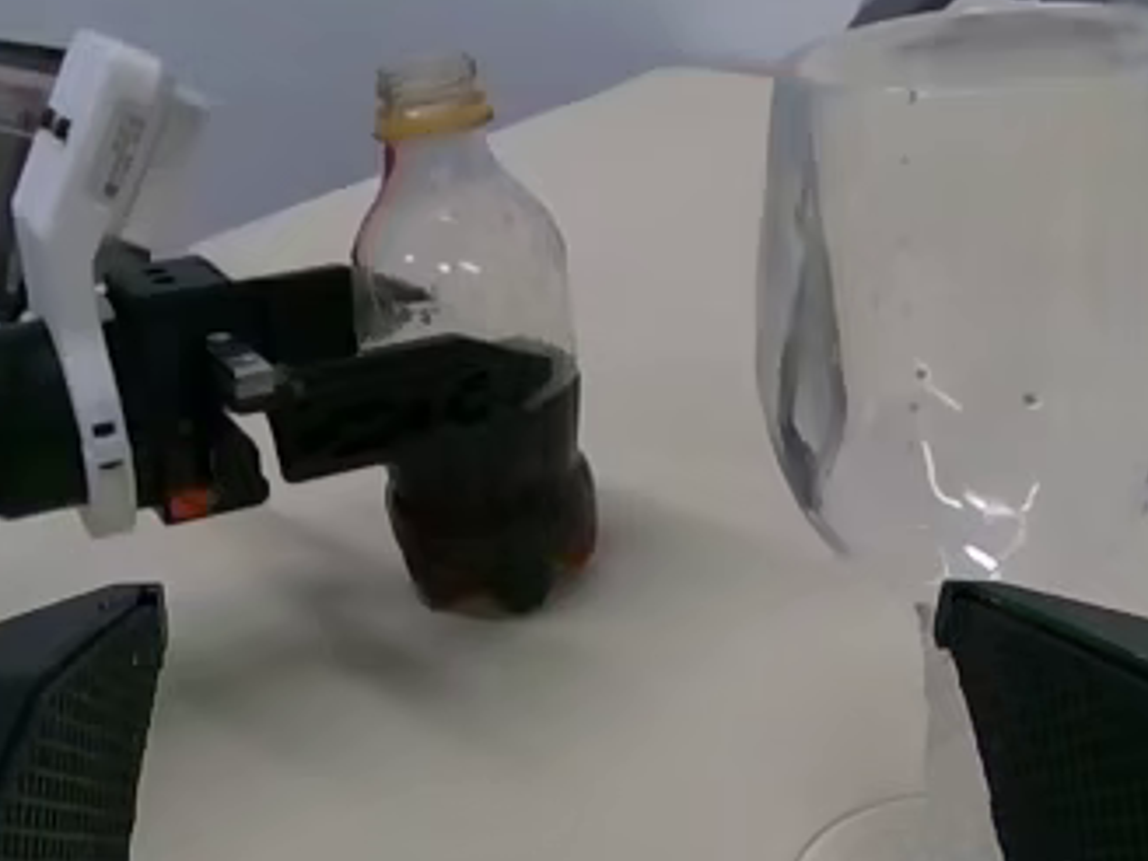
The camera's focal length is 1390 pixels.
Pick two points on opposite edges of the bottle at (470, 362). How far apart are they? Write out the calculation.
Real size ≈ 14.8 cm
Edges: (434, 61), (501, 613)
Apparent size = √((501 - 434)² + (613 - 61)²) = 556 px
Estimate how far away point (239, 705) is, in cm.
37.8
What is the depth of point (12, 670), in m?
0.08
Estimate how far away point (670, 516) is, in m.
0.42
